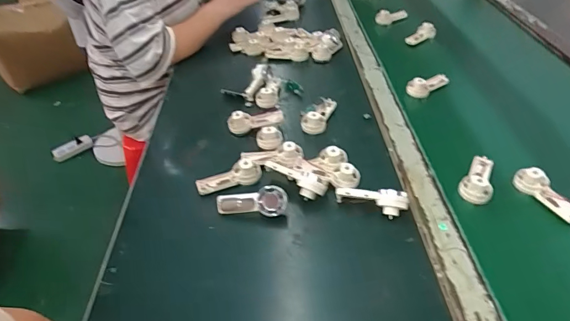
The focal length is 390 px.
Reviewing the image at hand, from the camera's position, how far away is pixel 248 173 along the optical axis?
571mm

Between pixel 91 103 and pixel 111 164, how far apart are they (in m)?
0.496

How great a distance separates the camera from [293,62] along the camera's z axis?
2.745 feet

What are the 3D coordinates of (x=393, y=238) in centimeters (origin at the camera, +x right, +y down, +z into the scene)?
(13.8, 9.9, 49.7)

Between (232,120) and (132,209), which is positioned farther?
(232,120)

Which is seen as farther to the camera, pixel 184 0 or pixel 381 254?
pixel 184 0

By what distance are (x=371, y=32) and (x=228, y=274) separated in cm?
75.3

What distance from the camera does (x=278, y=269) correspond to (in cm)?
47.3

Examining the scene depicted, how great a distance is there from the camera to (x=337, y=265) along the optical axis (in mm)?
472

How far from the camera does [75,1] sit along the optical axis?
1166 mm

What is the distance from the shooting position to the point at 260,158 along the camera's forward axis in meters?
0.605

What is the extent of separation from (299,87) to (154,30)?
31.6cm

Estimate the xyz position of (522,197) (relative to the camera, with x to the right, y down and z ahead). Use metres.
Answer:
(0.330, 0.052, 0.545)

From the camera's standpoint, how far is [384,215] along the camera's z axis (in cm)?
51.6

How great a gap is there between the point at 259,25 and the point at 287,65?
14.8 centimetres

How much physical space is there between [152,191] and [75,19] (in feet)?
3.123

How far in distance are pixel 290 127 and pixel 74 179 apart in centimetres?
122.2

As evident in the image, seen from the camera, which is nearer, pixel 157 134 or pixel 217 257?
pixel 217 257

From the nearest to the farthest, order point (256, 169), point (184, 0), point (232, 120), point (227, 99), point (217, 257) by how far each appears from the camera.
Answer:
point (217, 257), point (256, 169), point (232, 120), point (227, 99), point (184, 0)

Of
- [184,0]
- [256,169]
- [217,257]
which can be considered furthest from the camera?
[184,0]

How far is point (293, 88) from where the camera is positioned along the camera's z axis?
75.1 cm

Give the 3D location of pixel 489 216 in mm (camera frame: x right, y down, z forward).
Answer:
(279, 76, 533)

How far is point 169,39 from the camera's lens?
2.629 feet
